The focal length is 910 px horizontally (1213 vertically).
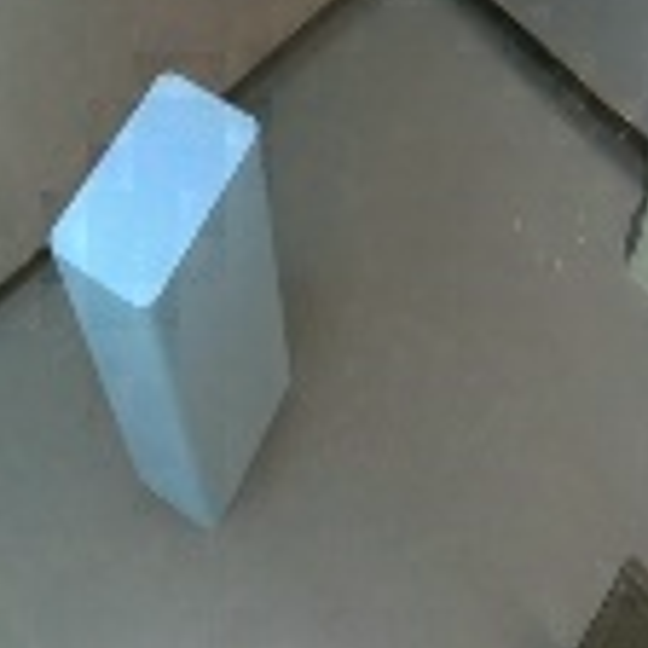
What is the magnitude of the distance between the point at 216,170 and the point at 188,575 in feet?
0.364

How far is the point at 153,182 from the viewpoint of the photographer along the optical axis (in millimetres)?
231

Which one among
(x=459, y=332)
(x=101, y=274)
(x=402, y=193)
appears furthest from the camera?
(x=402, y=193)

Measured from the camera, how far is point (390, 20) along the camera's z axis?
38.8 centimetres

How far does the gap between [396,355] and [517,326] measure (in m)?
0.045

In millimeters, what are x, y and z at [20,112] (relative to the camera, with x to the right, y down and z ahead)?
(-109, -58, 331)

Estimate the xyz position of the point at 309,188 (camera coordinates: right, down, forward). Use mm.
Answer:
(-5, -40, 355)

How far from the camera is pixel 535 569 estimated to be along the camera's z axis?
0.951 ft

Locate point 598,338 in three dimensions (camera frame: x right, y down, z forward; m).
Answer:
(0.099, 0.004, 0.321)

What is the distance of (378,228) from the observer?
1.133 feet

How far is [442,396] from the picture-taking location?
0.316 m

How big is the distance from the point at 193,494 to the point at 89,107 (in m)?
0.123

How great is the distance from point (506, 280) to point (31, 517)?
174 mm

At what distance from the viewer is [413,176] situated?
13.94 inches

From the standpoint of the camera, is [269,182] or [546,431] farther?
[269,182]

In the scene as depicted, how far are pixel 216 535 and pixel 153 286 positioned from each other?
10.1 cm

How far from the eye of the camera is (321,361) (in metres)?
0.324

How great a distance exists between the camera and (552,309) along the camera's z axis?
1.072 feet

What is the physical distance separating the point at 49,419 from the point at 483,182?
17.2 centimetres

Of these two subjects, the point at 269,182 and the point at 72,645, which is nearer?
the point at 72,645

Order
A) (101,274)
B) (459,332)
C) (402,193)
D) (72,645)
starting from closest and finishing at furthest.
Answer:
(101,274)
(72,645)
(459,332)
(402,193)

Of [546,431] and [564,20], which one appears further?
[564,20]

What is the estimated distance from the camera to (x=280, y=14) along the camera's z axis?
0.372 metres
